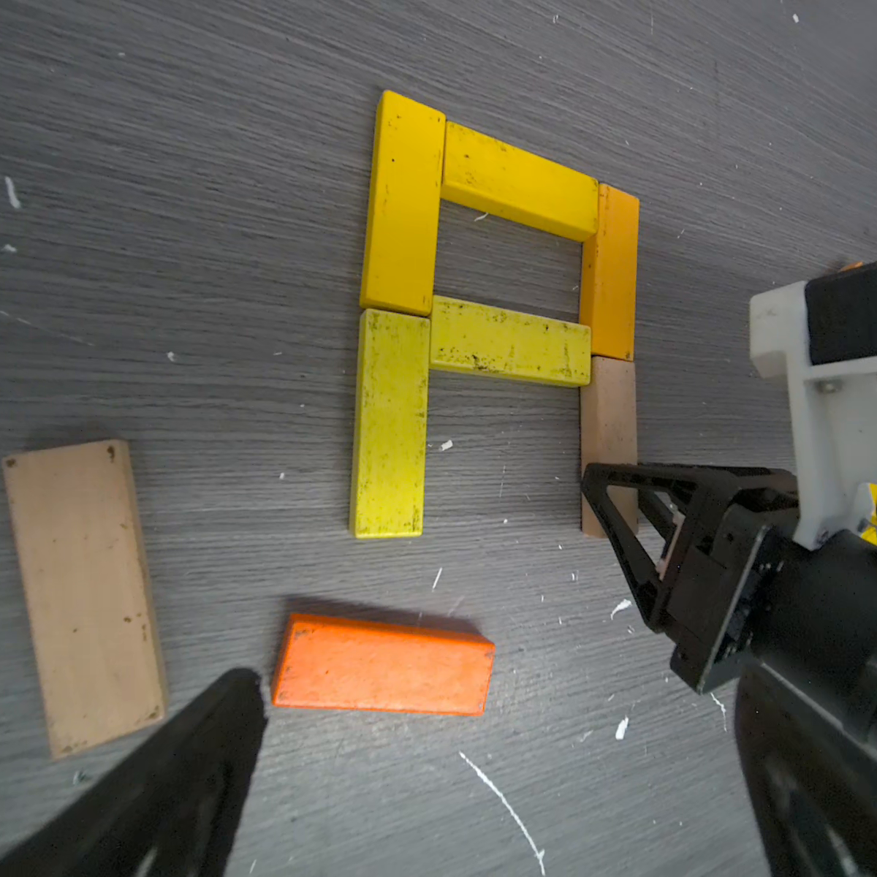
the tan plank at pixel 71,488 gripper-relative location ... left 13cm, up 0cm, forward 7cm
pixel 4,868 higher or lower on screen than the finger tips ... lower
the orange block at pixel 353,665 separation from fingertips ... 11cm
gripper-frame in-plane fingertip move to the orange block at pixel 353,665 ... left 5cm, down 8cm
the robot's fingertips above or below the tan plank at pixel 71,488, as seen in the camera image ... below
